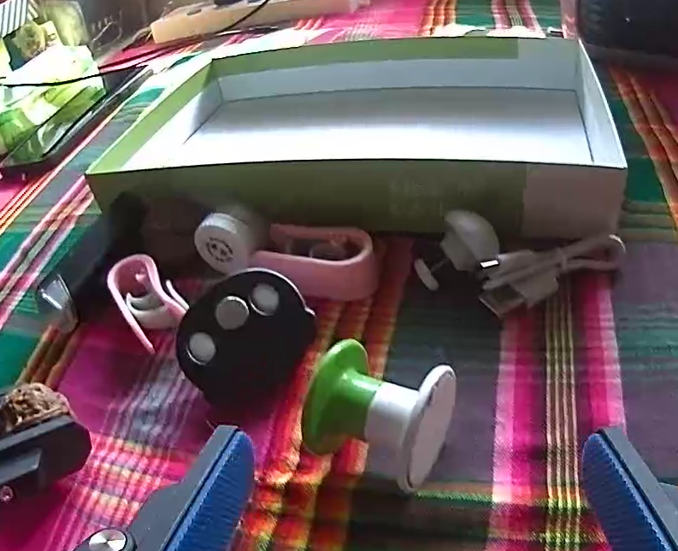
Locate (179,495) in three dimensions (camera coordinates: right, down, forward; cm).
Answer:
(-3.0, 3.9, 8.7)

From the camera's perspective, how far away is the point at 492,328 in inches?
6.70

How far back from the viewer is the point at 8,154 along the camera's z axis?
40.8 cm

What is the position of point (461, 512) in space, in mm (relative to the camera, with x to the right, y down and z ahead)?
(30, 61, 123)

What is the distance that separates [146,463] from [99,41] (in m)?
0.656

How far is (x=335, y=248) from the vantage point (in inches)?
7.56

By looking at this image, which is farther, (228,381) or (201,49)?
(201,49)

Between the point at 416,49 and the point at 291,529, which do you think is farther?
the point at 416,49

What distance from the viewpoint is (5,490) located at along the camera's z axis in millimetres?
120

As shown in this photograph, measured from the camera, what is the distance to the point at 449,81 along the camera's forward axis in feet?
0.991

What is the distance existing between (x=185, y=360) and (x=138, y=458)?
0.037 m

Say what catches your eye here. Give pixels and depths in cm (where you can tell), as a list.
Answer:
- green-and-white spool (382, 407): 12.5 cm
- power strip (273, 13): 51.3 cm
- cable (546, 261)

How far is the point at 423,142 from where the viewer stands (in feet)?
0.861

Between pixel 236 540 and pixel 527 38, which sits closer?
pixel 236 540

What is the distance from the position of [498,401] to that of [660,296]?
76 millimetres

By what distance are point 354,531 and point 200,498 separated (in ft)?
0.182

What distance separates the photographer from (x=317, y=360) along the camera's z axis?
0.174 metres

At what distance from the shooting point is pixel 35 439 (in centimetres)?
13.7
